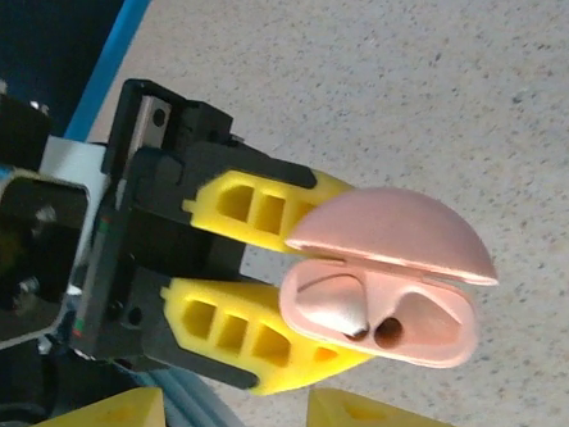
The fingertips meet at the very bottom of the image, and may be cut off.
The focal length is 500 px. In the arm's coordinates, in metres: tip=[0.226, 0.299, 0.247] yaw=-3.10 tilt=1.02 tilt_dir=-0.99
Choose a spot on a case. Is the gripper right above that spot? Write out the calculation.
Case: pixel (378, 304)
Where the gripper would land: (526, 411)
Error right in the image ≈ 0.013 m (as if seen from straight overhead; perspective puts the point's pixel left of the landing spot)
Error up in the image ≈ 0.023 m
Image right, in the arm's axes = (cos(yaw), sin(yaw)) = (cos(-3.10), sin(-3.10)) = (-0.999, -0.042)
Image up, in the arm's axes = (-sin(yaw), cos(yaw)) = (0.042, -0.999)
Move = error right * image right + error up * image up = 0.013 * (-0.999, -0.042) + 0.023 * (0.042, -0.999) = (-0.012, -0.024) m
Target = tip + move = (0.226, 0.299) + (-0.012, -0.024) = (0.214, 0.275) m
Length of the move = sqrt((-0.012)^2 + (-0.024)^2) = 0.027 m
Lined up (within 0.02 m)? 0.027 >= 0.02, so no
